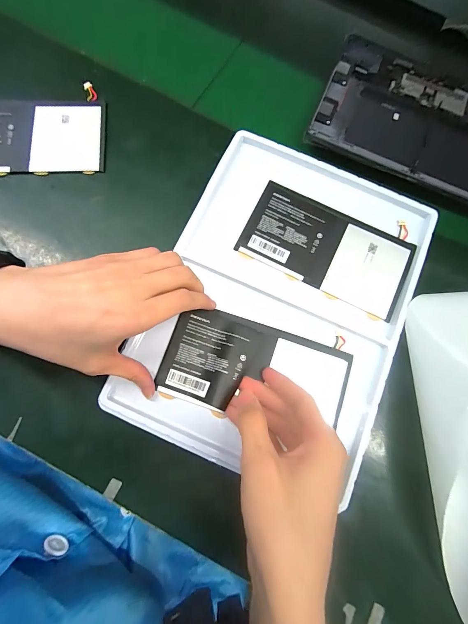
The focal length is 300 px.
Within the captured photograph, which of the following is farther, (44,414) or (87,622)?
(44,414)

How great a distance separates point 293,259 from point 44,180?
0.279 meters

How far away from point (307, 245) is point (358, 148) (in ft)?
0.430

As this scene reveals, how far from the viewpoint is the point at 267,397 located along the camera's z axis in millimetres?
259

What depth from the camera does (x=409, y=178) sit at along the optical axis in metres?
0.331

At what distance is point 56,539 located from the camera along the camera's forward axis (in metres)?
0.258

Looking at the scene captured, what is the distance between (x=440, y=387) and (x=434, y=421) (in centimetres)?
3.0

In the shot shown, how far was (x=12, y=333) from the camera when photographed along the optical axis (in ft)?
0.647

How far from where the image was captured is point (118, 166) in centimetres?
31.7

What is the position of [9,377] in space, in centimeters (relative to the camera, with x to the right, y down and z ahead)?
(-20.7, 6.0, 27.4)

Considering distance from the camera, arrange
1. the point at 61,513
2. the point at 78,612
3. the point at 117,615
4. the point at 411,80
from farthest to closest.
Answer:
1. the point at 411,80
2. the point at 61,513
3. the point at 117,615
4. the point at 78,612

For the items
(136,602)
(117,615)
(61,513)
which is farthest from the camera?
(61,513)

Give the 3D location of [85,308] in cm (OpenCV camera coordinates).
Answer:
(-10.2, -0.2, 20.4)

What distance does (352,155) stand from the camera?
33.4cm

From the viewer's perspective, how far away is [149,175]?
12.50 inches

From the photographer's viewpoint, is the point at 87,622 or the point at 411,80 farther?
the point at 411,80

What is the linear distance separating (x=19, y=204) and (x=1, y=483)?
0.276 metres

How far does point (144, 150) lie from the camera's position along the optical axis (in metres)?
0.322

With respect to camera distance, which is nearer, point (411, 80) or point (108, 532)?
point (108, 532)

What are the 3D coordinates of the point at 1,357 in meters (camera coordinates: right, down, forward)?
(-0.216, 0.042, 0.276)

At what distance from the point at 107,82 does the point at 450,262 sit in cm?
44.4

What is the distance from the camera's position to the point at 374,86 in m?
0.359

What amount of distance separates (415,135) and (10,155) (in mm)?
453
